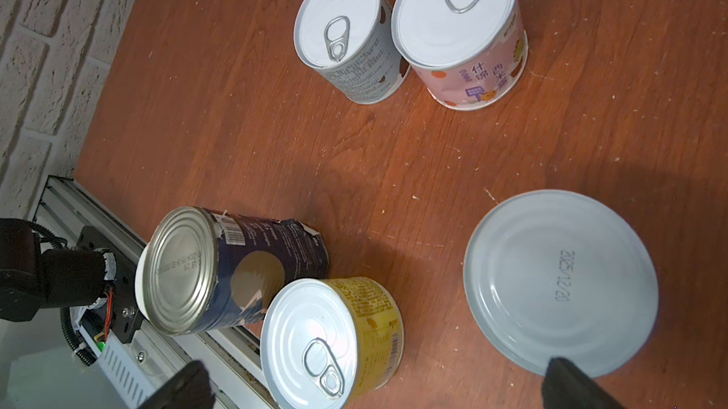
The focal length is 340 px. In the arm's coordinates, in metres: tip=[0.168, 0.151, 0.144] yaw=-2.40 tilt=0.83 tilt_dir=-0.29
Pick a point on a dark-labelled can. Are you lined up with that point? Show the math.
Dark-labelled can: pixel (220, 262)
Going straight down, the gripper lands at: (480, 314)
Error right in the image ≈ -0.122 m
Error up in the image ≈ 0.031 m
Image right, in the arm's axes = (cos(yaw), sin(yaw)) = (cos(-2.40), sin(-2.40)) = (-0.737, -0.675)
Image up, in the arm's axes = (-sin(yaw), cos(yaw)) = (0.675, -0.737)
Move = error right * image right + error up * image up = -0.122 * (-0.737, -0.675) + 0.031 * (0.675, -0.737) = (0.111, 0.060) m
Goal = tip + move = (0.168, 0.151) + (0.111, 0.060) = (0.279, 0.211) m
Distance to move = sqrt(0.111^2 + 0.060^2) = 0.126 m
Lined up (within 0.02 m)? 0.126 >= 0.02, so no
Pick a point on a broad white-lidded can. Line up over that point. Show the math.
Broad white-lidded can: pixel (457, 22)
Going straight down, the gripper lands at: (480, 314)
Error right in the image ≈ 0.010 m (measured in the arm's xy plane; from this camera angle, the point appears left of the landing spot)
Error up in the image ≈ 0.159 m
Image right, in the arm's axes = (cos(yaw), sin(yaw)) = (cos(-2.40), sin(-2.40)) = (-0.737, -0.675)
Image up, in the arm's axes = (-sin(yaw), cos(yaw)) = (0.675, -0.737)
Move = error right * image right + error up * image up = 0.010 * (-0.737, -0.675) + 0.159 * (0.675, -0.737) = (0.100, -0.124) m
Goal = tip + move = (0.168, 0.151) + (0.100, -0.124) = (0.268, 0.027) m
Distance to move = sqrt(0.100^2 + (-0.124)^2) = 0.159 m
Already lined up (within 0.02 m)? 0.159 >= 0.02, so no
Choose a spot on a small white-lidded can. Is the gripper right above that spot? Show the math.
Small white-lidded can: pixel (343, 20)
Going straight down, the gripper lands at: (480, 314)
Error right in the image ≈ -0.071 m
Error up in the image ≈ 0.190 m
Image right, in the arm's axes = (cos(yaw), sin(yaw)) = (cos(-2.40), sin(-2.40)) = (-0.737, -0.675)
Image up, in the arm's axes = (-sin(yaw), cos(yaw)) = (0.675, -0.737)
Move = error right * image right + error up * image up = -0.071 * (-0.737, -0.675) + 0.190 * (0.675, -0.737) = (0.181, -0.092) m
Goal = tip + move = (0.168, 0.151) + (0.181, -0.092) = (0.349, 0.059) m
Distance to move = sqrt(0.181^2 + (-0.092)^2) = 0.203 m
Lined up (within 0.02 m)? 0.203 >= 0.02, so no
